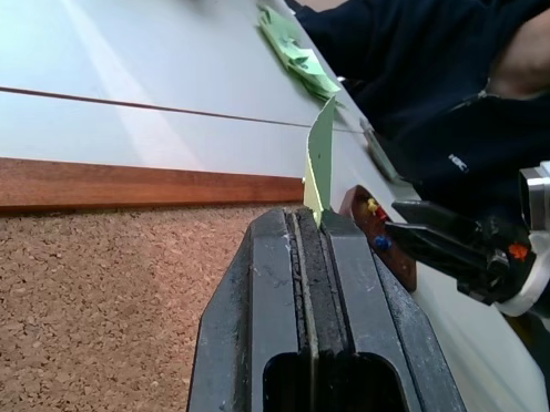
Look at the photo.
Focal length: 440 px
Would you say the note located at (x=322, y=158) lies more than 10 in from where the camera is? No.
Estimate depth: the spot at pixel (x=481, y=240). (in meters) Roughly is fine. 0.33 m.
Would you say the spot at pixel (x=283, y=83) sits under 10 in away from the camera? No.
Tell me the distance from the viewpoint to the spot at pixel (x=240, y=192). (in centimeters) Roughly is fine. 26 cm.
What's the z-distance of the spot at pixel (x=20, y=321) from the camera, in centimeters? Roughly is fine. 12 cm.
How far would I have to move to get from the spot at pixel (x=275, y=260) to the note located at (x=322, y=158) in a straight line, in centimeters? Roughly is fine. 4 cm.
